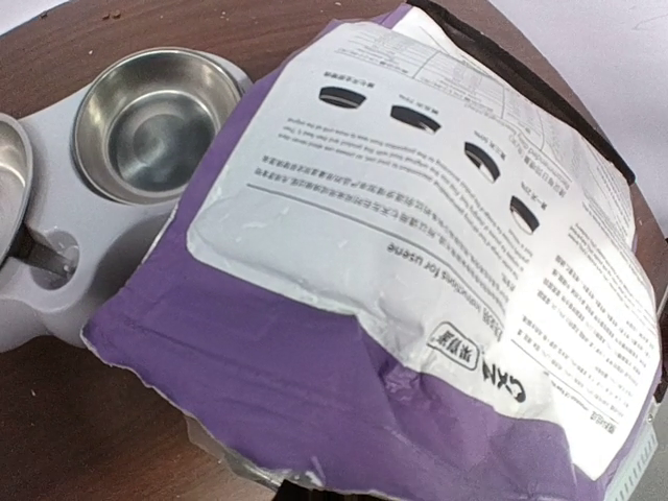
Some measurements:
### What's the depth of point (144, 387) in this frame in metres?
0.183 metres

### Check whether the distance from the camera to point (98, 213) exceeds 0.07 metres. Return a boolean.
true

### Give the depth of point (297, 469) relative to the camera. In metres, please.
0.065 metres

### depth from camera for point (523, 193)
In metres, please.
0.122 metres

